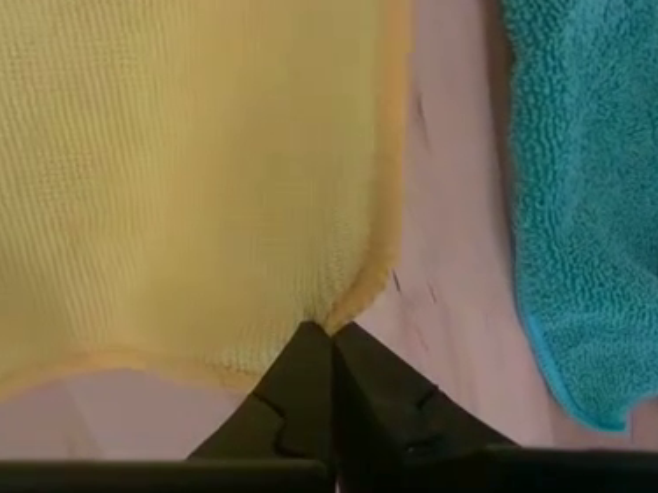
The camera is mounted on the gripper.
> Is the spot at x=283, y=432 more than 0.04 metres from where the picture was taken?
yes
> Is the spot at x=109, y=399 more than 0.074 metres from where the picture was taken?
yes
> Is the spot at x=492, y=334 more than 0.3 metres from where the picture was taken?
no
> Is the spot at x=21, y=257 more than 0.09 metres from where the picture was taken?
yes
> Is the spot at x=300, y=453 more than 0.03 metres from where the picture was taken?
yes
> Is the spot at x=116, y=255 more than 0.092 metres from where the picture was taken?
yes
